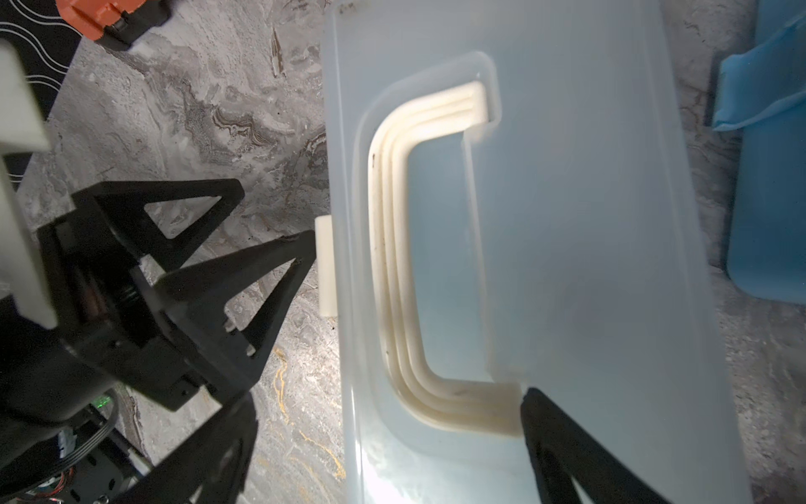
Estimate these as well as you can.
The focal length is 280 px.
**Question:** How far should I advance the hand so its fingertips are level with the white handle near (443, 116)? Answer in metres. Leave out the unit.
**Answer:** 0.060

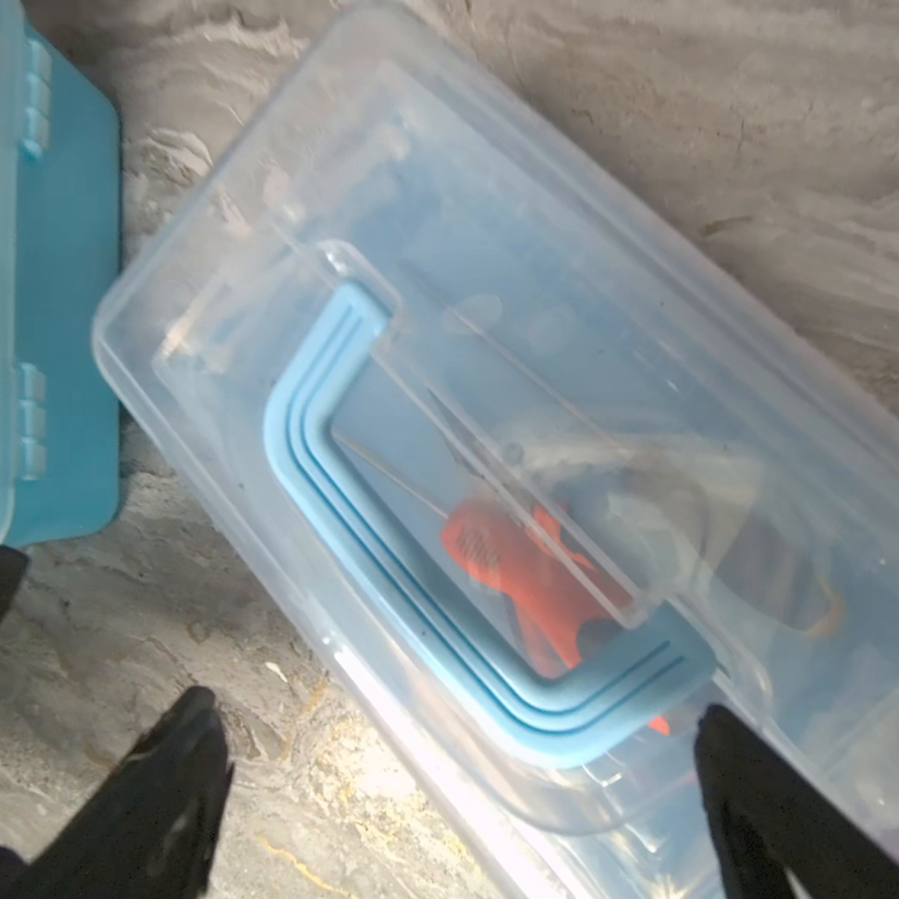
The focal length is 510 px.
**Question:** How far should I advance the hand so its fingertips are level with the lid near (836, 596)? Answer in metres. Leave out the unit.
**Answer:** 0.110

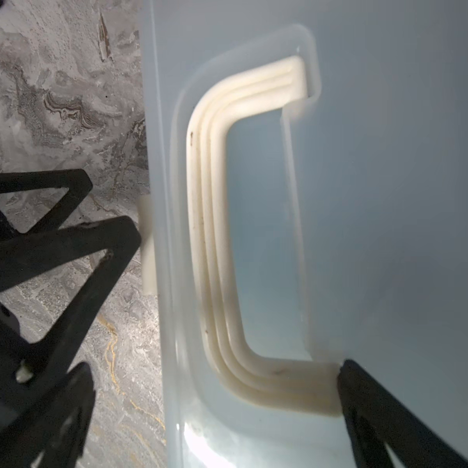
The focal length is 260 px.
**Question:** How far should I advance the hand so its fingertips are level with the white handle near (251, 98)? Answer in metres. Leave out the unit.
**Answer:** 0.061

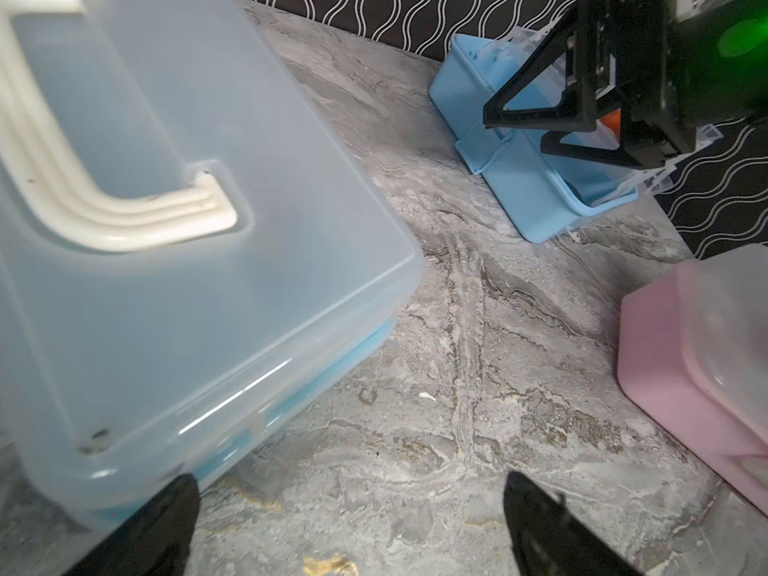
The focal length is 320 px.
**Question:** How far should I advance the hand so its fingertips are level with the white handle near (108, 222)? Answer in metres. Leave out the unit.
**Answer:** 0.030

